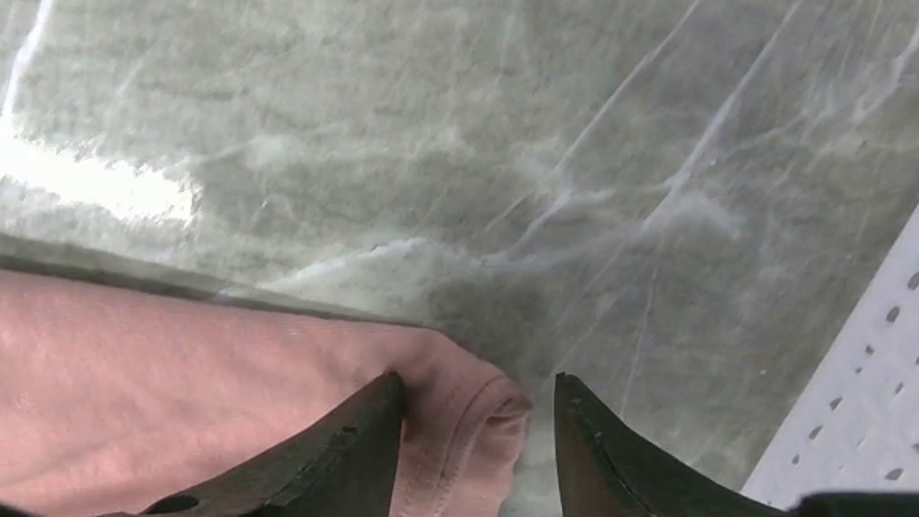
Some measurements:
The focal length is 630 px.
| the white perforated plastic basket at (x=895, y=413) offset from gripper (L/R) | Right by 0.10 m |
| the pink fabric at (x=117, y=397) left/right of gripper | Left |
